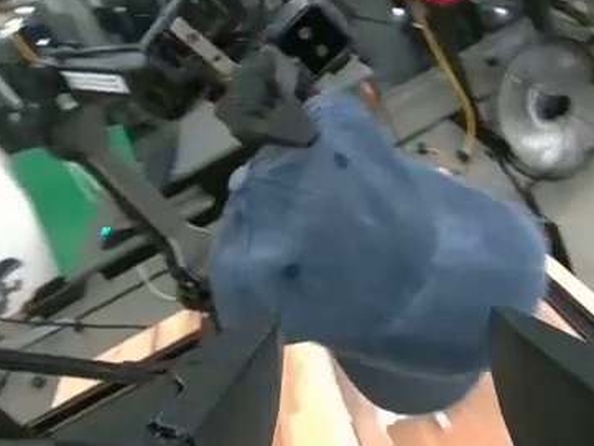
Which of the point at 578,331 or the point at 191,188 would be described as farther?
the point at 191,188

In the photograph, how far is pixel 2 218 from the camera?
352.7 cm

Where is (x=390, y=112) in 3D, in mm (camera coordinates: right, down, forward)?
(654, -759, 3643)

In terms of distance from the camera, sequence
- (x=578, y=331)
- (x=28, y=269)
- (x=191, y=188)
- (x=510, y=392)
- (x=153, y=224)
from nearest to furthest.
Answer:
(x=510, y=392) < (x=578, y=331) < (x=153, y=224) < (x=191, y=188) < (x=28, y=269)

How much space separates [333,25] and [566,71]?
1954 mm

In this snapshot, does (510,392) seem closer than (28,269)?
Yes

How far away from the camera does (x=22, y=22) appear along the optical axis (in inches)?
136.83

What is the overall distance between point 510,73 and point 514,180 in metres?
0.488

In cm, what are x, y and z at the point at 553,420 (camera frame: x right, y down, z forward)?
(3.9, 3.0, 7.6)

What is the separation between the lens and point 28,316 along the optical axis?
3441 mm

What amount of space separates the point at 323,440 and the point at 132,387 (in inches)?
14.40

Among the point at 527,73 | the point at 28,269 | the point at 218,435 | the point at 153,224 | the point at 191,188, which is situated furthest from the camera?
the point at 28,269

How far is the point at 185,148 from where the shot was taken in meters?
1.297

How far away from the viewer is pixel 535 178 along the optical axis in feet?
6.779

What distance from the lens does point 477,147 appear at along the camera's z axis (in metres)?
2.649

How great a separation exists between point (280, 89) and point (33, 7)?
3710 millimetres

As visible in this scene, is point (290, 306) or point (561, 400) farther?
point (290, 306)

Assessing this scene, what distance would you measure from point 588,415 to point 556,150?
2.216 meters

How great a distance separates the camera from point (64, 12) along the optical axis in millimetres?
3482

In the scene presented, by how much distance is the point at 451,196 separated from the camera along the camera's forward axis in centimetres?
30.7

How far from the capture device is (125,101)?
537mm

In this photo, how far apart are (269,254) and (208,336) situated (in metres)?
0.551

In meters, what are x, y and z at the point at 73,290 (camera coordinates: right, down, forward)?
(-1.430, 0.437, 3.552)
